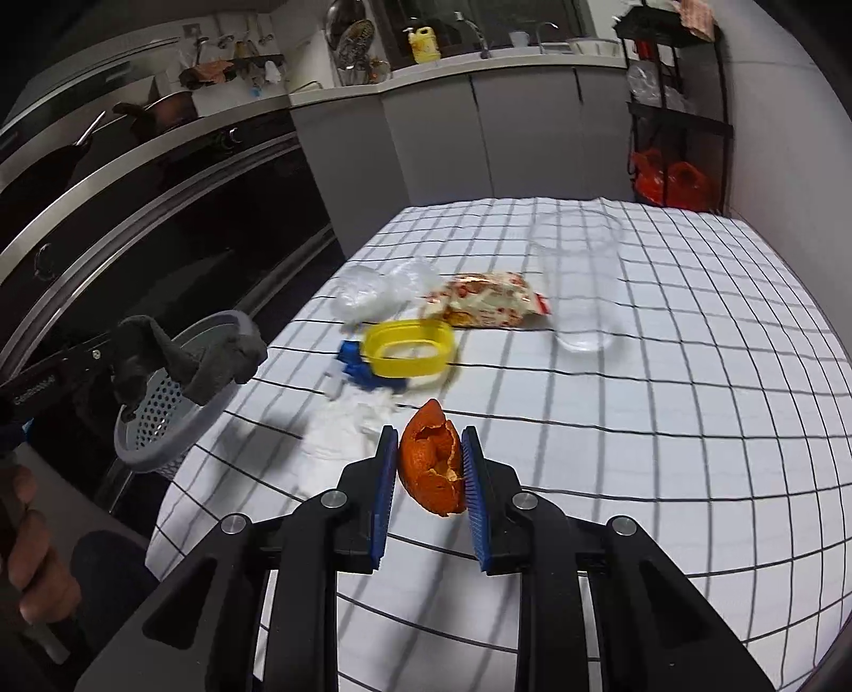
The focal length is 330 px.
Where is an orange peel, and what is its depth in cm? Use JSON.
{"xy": [433, 461], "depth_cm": 10.8}
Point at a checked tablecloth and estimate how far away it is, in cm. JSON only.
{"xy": [666, 426], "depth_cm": 17.5}
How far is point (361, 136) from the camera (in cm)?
89.1
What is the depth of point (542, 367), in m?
0.239
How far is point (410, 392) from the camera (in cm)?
25.3
